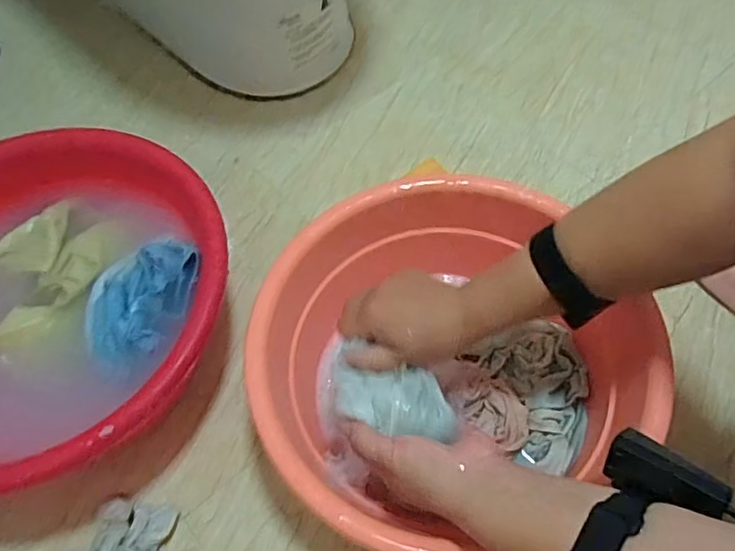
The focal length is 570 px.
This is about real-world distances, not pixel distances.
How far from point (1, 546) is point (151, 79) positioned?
0.608m

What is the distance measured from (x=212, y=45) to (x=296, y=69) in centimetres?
11.0

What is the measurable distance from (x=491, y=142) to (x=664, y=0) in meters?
0.395

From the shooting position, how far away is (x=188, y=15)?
0.708 m

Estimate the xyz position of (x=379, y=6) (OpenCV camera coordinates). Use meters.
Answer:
(0.018, -0.397, 0.862)

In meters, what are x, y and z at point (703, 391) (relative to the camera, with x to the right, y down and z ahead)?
(0.341, 0.118, 0.578)

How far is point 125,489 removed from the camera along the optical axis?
0.539m

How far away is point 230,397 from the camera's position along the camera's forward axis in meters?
0.586

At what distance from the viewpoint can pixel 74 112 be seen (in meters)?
0.807

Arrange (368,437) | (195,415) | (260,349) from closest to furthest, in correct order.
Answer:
1. (368,437)
2. (260,349)
3. (195,415)

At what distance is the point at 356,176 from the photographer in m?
0.721

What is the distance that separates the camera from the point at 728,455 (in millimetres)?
541

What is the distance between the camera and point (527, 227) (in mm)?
569

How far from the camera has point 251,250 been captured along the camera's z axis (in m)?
0.661

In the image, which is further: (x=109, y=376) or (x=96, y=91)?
(x=96, y=91)

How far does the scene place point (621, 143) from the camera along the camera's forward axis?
0.715 m

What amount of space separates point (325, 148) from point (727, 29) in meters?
0.606

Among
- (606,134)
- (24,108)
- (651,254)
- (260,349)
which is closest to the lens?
(651,254)

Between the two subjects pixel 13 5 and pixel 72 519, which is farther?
pixel 13 5

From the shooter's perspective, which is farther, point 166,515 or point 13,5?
point 13,5

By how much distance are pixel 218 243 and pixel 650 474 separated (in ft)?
1.278

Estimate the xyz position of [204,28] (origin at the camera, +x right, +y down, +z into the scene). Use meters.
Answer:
(-0.202, -0.305, 0.719)
